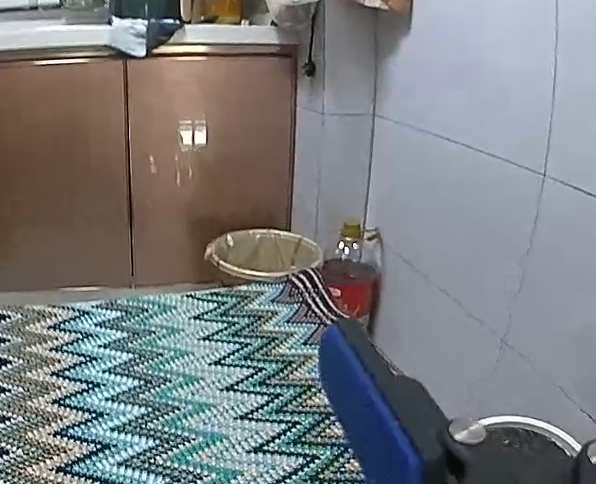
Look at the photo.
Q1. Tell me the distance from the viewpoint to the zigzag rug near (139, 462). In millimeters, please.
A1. Estimated at 377 mm.

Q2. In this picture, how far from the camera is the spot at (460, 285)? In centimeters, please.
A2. It's about 103.7 cm away.

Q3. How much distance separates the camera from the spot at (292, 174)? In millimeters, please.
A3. I'd estimate 1490 mm.

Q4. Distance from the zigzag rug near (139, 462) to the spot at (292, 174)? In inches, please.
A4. I'd say 46.3 in.

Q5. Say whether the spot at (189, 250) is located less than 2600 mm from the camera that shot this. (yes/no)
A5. Yes

